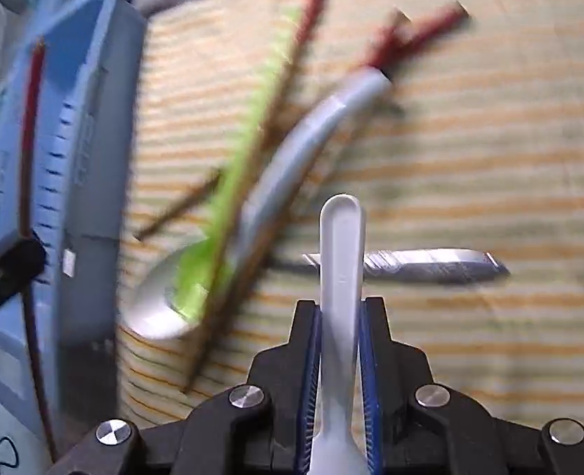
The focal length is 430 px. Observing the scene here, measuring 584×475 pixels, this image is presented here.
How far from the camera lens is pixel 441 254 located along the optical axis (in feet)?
0.535

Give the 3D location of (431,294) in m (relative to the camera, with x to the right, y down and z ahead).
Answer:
(0.054, 0.023, 0.163)

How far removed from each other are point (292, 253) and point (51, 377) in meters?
0.168

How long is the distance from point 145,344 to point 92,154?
0.123 metres

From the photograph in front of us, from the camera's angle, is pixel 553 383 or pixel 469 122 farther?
pixel 469 122

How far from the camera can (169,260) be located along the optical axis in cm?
21.7

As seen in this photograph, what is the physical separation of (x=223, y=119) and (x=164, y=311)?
0.357 feet

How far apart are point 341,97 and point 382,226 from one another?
5.6 centimetres

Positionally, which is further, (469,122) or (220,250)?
(220,250)

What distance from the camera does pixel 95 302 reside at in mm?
264

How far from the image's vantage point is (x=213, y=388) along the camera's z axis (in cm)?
21.5

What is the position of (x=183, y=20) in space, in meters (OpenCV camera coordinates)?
(-0.078, -0.147, 0.267)

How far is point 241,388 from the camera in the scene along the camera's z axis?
0.085m

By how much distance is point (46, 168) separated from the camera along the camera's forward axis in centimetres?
37.8

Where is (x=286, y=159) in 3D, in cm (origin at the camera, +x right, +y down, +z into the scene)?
(-0.3, -3.3, 18.3)

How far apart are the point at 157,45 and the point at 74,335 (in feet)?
0.663

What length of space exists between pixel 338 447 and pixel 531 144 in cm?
12.9

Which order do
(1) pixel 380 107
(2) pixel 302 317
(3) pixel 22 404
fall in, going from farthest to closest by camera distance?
1. (3) pixel 22 404
2. (1) pixel 380 107
3. (2) pixel 302 317

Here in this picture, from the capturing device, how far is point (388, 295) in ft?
0.568

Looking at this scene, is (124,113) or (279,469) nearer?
(279,469)

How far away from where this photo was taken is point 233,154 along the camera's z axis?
8.94 inches

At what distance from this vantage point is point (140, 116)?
0.906 feet

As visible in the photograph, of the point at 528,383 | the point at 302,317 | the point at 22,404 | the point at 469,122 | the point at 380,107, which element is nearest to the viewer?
the point at 302,317
